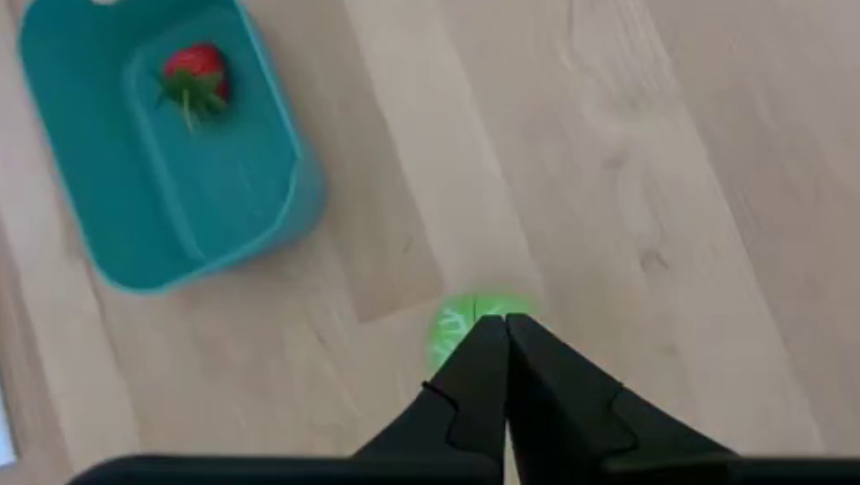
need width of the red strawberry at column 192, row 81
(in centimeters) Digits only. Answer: 3.3
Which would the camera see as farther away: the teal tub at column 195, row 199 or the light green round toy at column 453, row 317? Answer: teal tub
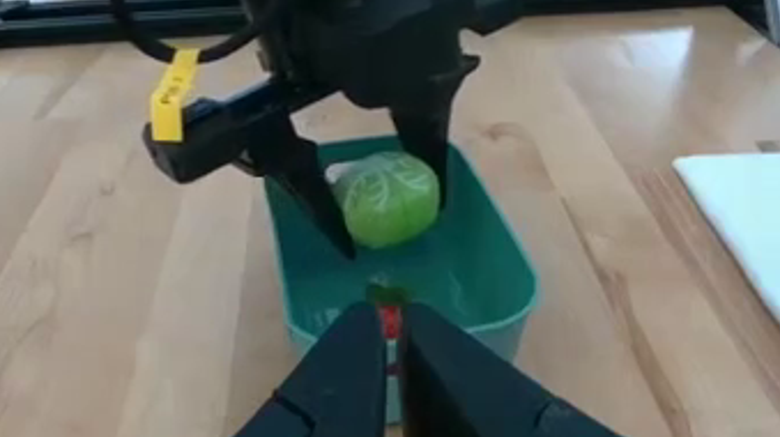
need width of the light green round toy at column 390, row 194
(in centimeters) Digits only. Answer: 4.6
